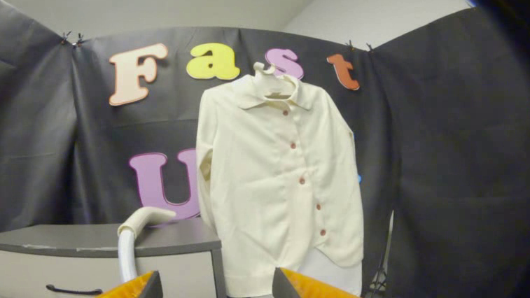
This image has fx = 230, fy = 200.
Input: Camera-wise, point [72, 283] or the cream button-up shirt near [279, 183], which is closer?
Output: point [72, 283]
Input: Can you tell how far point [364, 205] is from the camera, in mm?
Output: 996 millimetres
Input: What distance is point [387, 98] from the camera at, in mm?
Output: 1276 millimetres
